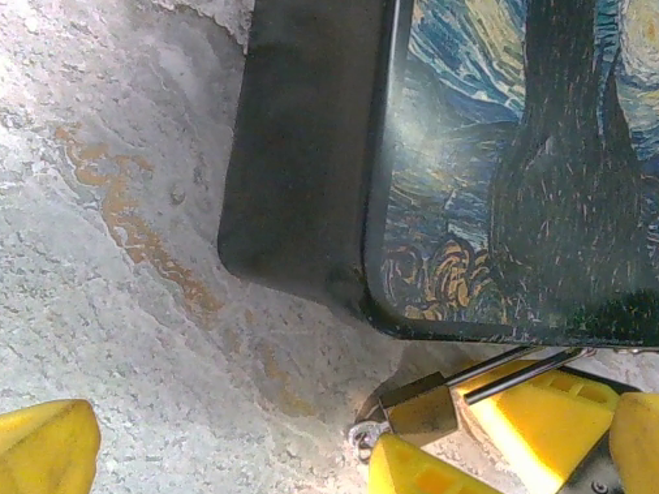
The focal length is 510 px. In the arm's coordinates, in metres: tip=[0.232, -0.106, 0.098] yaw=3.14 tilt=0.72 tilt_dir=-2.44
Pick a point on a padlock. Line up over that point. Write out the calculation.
Padlock: pixel (421, 409)
Where the gripper would land: (203, 339)
Error right in the picture ≈ 0.076 m
Error up in the picture ≈ -0.032 m
Picture right, in the arm's axes = (cos(yaw), sin(yaw)) = (cos(3.14), sin(3.14)) = (-1.000, 0.002)
Picture up, in the arm's axes = (-sin(yaw), cos(yaw)) = (-0.002, -1.000)
Move = error right · picture right + error up · picture up = 0.076 · (-1.000, 0.002) + (-0.032) · (-0.002, -1.000) = (-0.076, 0.032) m
Target = tip + move = (0.232, -0.106) + (-0.076, 0.032) = (0.156, -0.074) m
Length of the move = √((-0.076)² + 0.032²) = 0.082 m
Lined up to begin with (within 0.02 m)? 0.082 ≥ 0.02, so no
